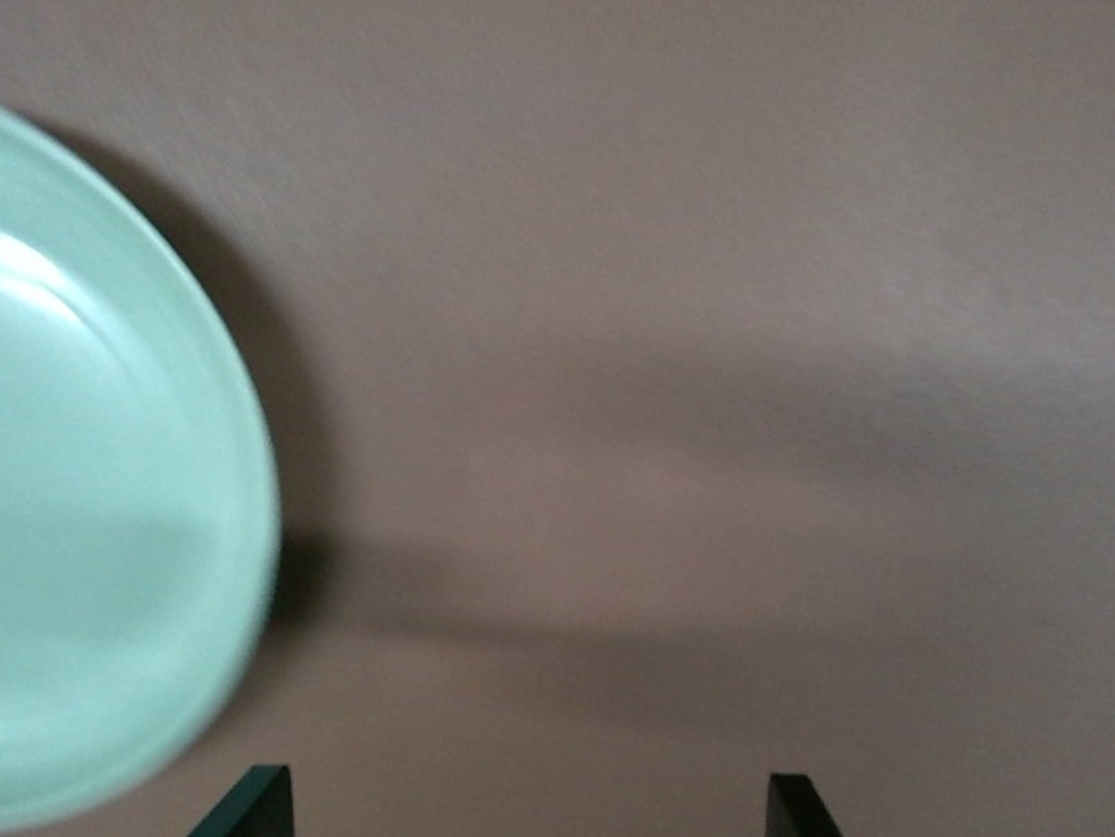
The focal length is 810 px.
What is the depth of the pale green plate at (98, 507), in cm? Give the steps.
Real size ~ 16.9 cm
Edges: (94, 173), (94, 802)
Apparent size = 802 - 173 = 629 px
Depth = focal length * real size / apparent size = 810 * 16.9 / 629 = 21.8 cm
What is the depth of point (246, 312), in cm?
22.2
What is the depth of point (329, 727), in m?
0.256
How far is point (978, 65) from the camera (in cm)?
22.0
